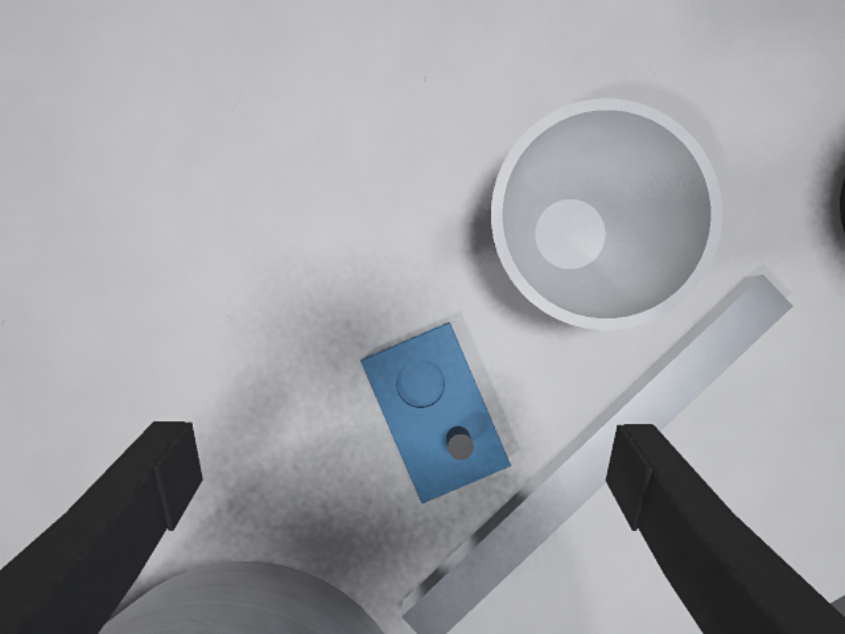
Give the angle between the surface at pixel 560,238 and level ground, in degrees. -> 0 degrees
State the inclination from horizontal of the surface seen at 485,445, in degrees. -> 0 degrees
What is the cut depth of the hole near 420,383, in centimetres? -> 0.4 cm
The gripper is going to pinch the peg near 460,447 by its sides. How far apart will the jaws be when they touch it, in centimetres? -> 1.2 cm
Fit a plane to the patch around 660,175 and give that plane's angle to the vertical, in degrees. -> 25 degrees
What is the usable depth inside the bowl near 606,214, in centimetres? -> 4.9 cm
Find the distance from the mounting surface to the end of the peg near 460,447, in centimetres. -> 1.6 cm
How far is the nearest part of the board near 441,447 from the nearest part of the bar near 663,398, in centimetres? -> 1.6 cm
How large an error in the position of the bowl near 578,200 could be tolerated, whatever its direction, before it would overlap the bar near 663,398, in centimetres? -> 4.3 cm
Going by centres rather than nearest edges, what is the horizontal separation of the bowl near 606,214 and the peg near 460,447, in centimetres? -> 11.8 cm
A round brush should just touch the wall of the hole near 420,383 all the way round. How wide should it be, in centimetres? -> 2.4 cm
